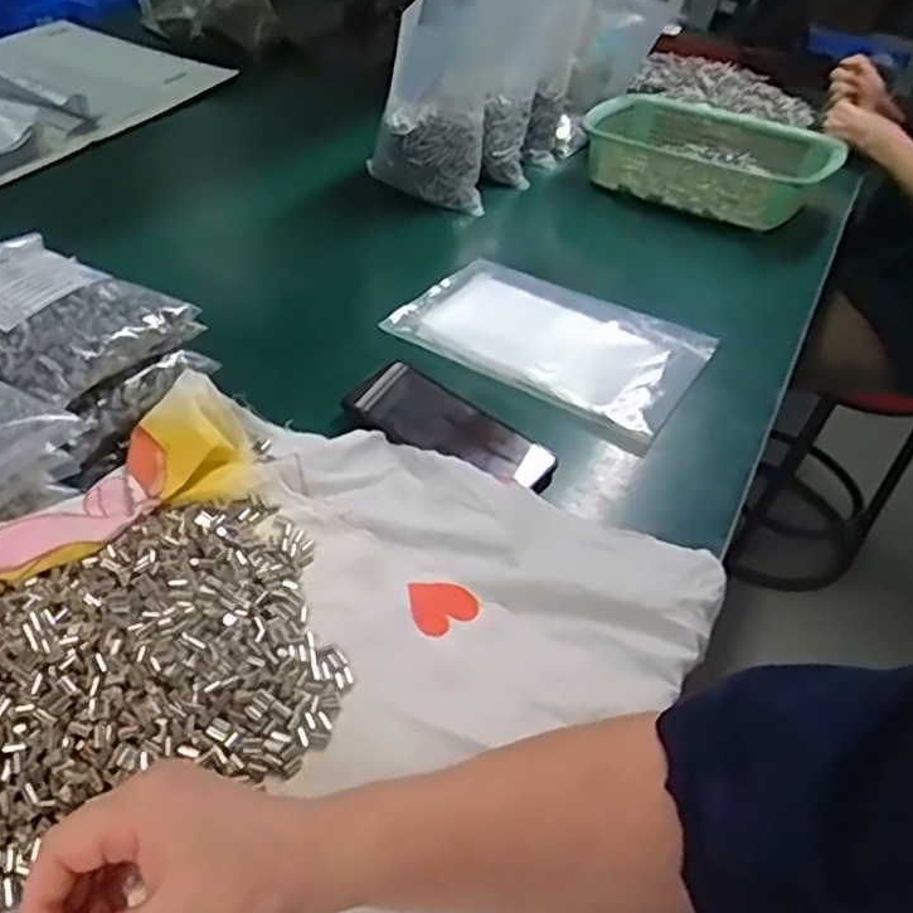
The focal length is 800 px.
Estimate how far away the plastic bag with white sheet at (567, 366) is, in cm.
74.7
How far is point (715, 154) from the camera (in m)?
0.980
